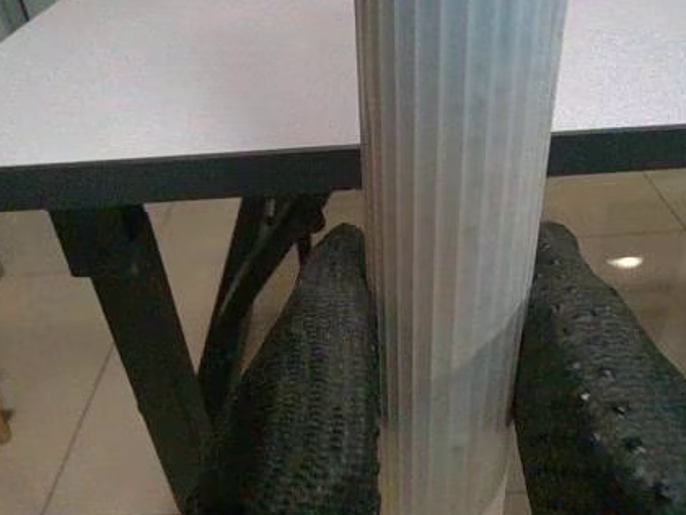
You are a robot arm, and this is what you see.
> Find the real distance, not the image one, between the spot at pixel <492, 272> and the pale ribbed broom pole at <468, 147>.
1.6 centimetres
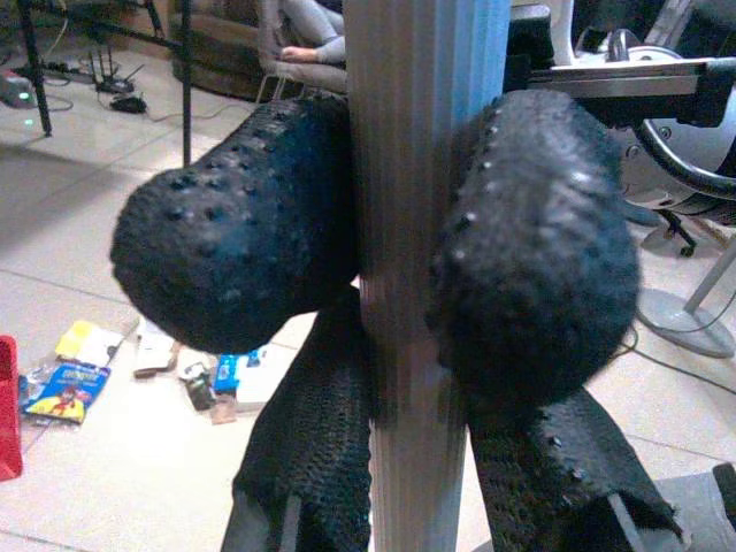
> Find the real distance, not the image one, between the spot at pixel <365, 393> and the ribbed pole at <427, 231>.
A) 1.3 centimetres
B) 5.7 centimetres
C) 0.6 centimetres
D) 2.7 centimetres
D
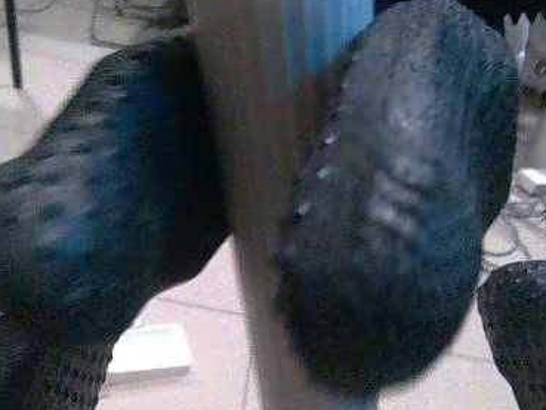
> Find the real distance, not the image one, between the spot at pixel <222, 27> and the handle at <262, 191>.
1.9 centimetres
